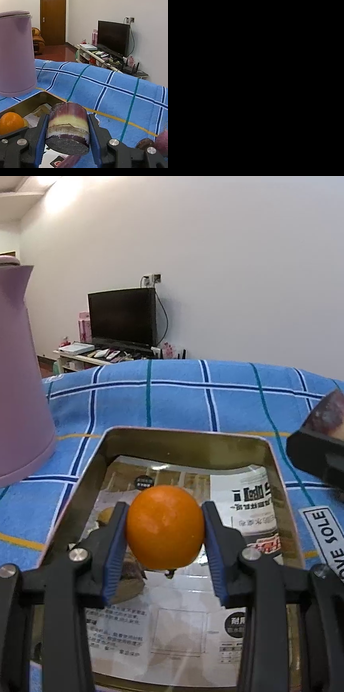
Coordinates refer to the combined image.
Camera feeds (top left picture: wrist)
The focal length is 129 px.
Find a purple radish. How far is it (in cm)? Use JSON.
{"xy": [166, 141], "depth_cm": 15.6}
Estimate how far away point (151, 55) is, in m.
1.258
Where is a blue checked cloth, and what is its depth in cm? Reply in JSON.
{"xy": [128, 91], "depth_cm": 29.4}
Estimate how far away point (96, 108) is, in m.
0.286
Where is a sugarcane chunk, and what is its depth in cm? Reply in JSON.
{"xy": [68, 128], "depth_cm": 9.0}
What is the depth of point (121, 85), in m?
0.309
